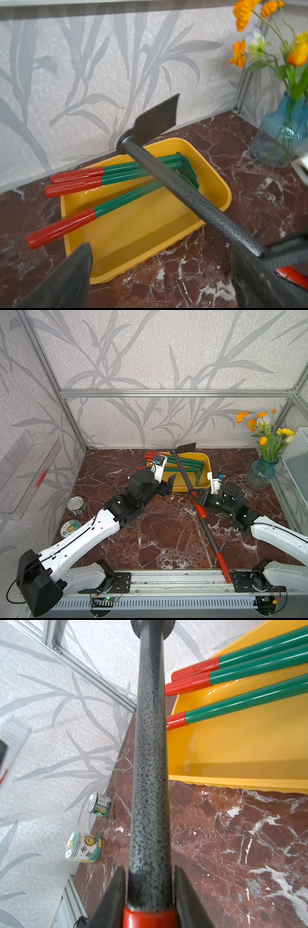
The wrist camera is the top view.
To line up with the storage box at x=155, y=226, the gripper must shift left.
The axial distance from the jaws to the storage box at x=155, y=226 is 8.9 inches.
